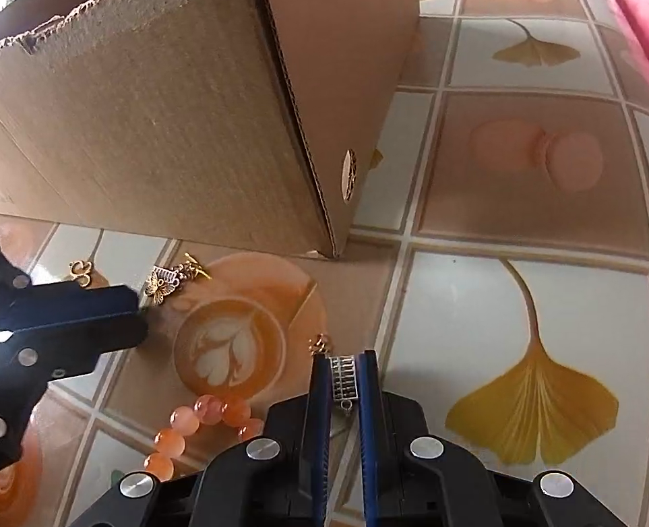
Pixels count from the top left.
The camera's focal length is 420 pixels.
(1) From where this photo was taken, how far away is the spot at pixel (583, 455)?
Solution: The range from the camera to the spot at pixel (583, 455) is 9.1 cm.
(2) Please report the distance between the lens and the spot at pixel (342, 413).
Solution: The spot at pixel (342, 413) sits 12.0 cm from the camera.
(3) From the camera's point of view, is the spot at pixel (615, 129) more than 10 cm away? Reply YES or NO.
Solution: YES
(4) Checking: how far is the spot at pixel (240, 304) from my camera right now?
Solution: Along the camera's viewing axis, the spot at pixel (240, 304) is 14.9 cm out.
